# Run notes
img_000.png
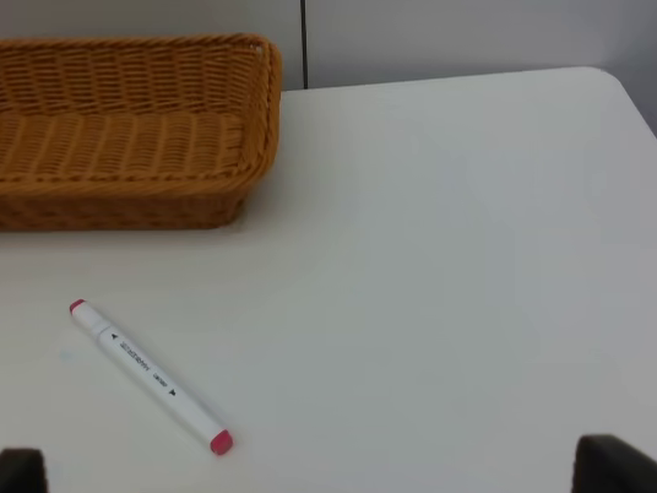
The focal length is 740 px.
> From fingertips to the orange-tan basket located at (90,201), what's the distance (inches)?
16.3
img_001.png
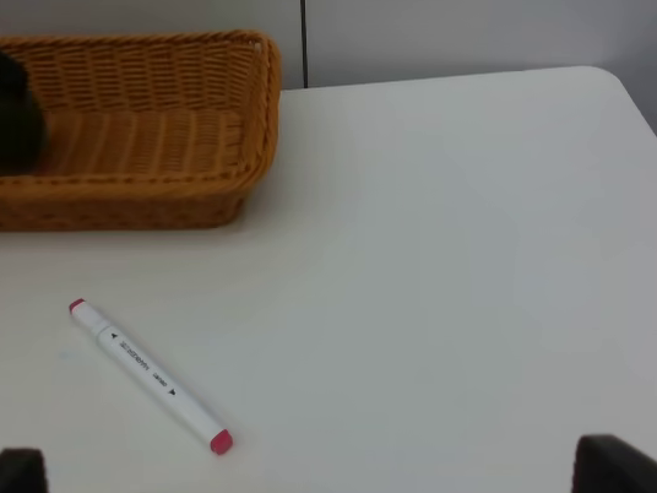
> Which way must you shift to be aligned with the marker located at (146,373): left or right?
left
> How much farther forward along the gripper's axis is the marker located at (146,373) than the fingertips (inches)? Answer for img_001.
11.3
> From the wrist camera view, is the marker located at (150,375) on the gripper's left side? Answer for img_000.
Yes.
